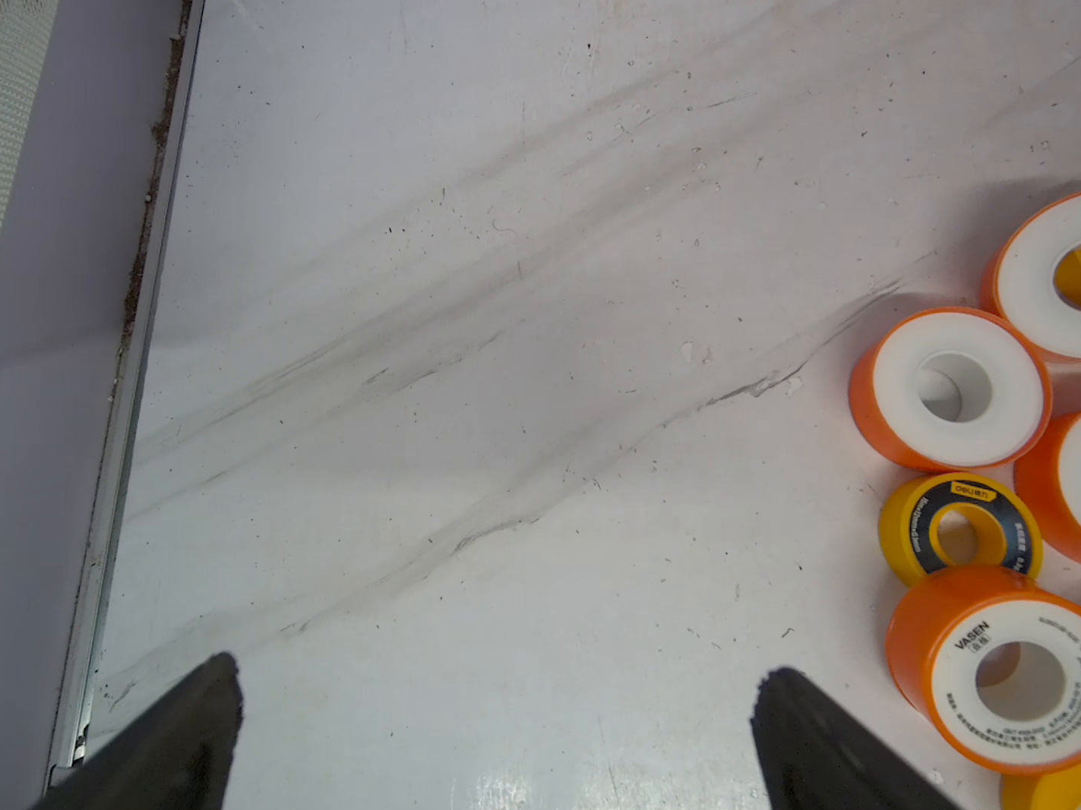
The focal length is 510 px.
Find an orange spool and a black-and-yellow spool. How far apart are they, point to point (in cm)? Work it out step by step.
Orange spool: pixel (1005, 662), depth ≈ 22.0 cm
Black-and-yellow spool: pixel (975, 497), depth ≈ 23.1 cm
Offset across the image ≈ 6.5 cm
Depth offset = 23.1 - 22.0 = 1.1 cm
Total distance = sqrt(offset across the image^2 + depth offset^2) = sqrt(6.5^2 + 1.1^2) = 6.6 cm
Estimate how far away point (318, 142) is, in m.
0.35
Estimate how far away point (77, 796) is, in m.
0.06
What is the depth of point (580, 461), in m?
0.28
